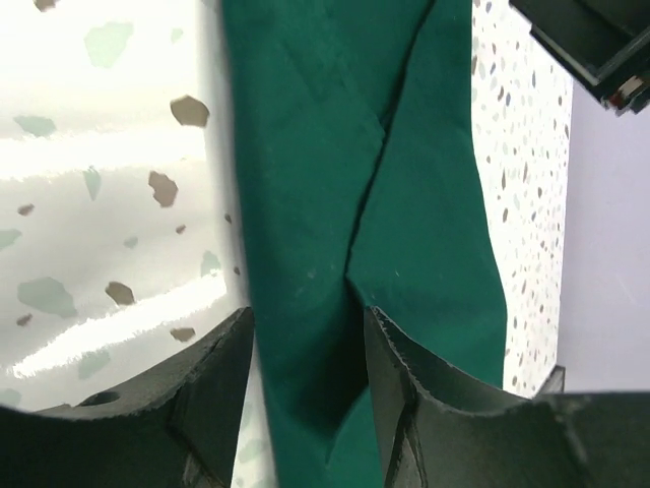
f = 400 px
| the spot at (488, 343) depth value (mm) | 367 |
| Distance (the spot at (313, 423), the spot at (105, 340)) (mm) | 126 |
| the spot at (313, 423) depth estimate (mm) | 233 |
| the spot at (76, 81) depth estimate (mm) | 151 |
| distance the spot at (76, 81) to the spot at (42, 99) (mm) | 14 |
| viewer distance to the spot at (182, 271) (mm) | 191 |
